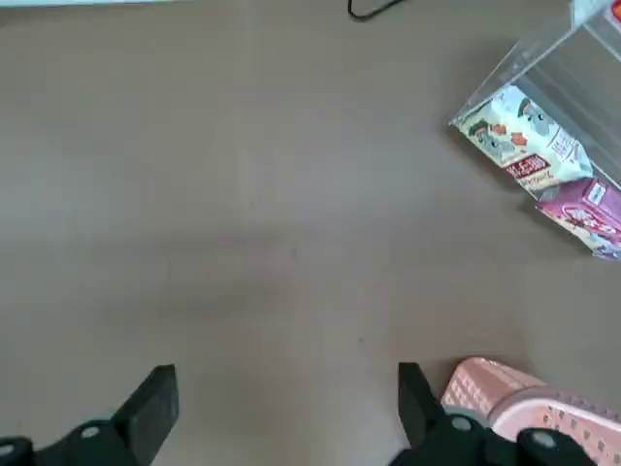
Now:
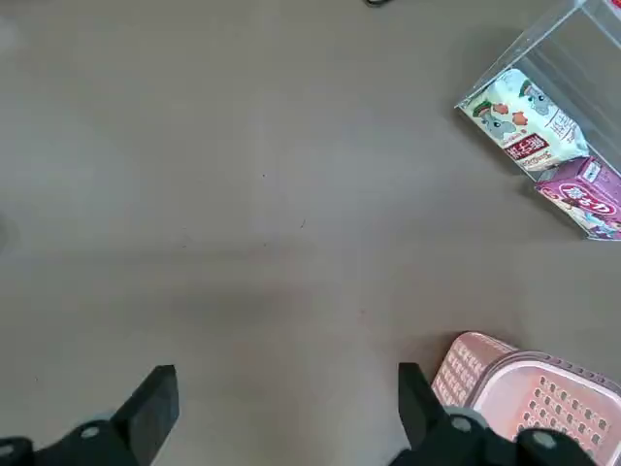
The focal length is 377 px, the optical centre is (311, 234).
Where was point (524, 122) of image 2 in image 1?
[523, 143]
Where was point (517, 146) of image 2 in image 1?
[517, 165]
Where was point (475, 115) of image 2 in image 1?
[471, 133]
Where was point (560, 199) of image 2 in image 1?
[563, 219]
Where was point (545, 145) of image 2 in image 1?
[546, 165]
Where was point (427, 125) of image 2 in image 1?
[421, 144]
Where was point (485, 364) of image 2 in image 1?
[492, 401]
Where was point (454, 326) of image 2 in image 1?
[456, 351]
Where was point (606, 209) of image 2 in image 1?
[613, 230]
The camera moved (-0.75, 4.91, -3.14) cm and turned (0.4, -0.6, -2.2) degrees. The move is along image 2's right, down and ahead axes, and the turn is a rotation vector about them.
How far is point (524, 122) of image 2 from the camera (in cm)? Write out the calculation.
Match in image 1: (523, 143)
Lens distortion: small
Corrected for the turn = (523, 143) rotated by (-0.4, 0.6, 2.2) degrees = (531, 154)
Shift in y = 154 − 122 = 32 px
Pixels from centre = 154 − 234 = -80 px
Depth = (focal length × move down − pixels from centre × move ahead) ÷ shift = (377 × 4.91 − (-80) × (-3.14)) ÷ 32 = (1851.07 − 251.2) ÷ 32 = 1599.87 ÷ 32 = 50.0 cm
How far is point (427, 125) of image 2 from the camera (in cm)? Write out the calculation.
Match in image 1: (421, 144)
Lens distortion: small
Corrected for the turn = (421, 144) rotated by (-0.4, 0.6, 2.2) degrees = (428, 151)
Shift in y = 151 − 125 = 26 px
Pixels from centre = 151 − 234 = -83 px
Depth = (focal length × move down − pixels from centre × move ahead) ÷ shift = (377 × 4.91 − (-83) × (-3.14)) ÷ 26 = (1851.07 − 260.62) ÷ 26 = 1590.45 ÷ 26 = 61.2 cm
